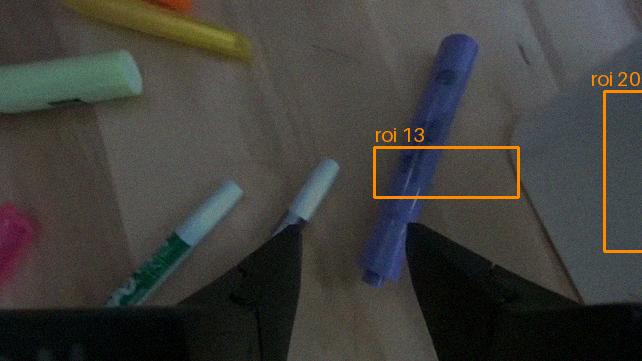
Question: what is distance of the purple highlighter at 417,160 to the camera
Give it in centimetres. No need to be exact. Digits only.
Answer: 14

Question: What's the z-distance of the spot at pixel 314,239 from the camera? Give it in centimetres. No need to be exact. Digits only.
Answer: 14

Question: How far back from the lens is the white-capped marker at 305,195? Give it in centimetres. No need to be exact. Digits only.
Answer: 14

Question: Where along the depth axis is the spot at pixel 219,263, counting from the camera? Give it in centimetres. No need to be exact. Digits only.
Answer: 14

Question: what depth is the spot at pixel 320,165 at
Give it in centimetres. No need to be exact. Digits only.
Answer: 15

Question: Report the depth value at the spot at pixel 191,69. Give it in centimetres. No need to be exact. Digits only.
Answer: 15

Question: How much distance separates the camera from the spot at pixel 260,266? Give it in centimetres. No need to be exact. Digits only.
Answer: 8

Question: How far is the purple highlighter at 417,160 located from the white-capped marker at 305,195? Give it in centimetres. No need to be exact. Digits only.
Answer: 5

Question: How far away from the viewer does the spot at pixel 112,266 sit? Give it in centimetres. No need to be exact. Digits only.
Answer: 13

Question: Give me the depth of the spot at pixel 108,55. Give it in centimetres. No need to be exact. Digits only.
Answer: 13

